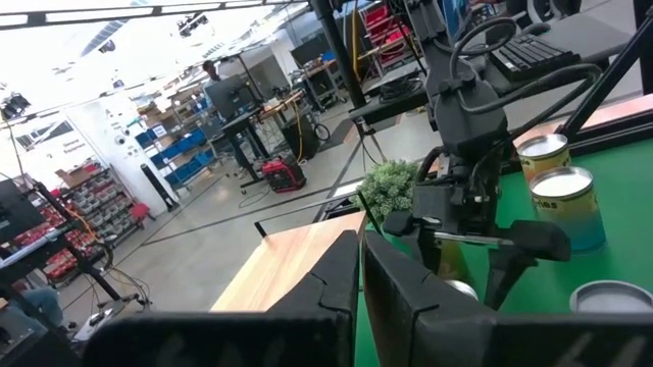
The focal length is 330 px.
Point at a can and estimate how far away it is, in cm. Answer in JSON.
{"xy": [561, 188], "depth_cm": 41.1}
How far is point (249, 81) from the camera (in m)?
5.206
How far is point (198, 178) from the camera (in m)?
5.928
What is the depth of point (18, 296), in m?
2.479
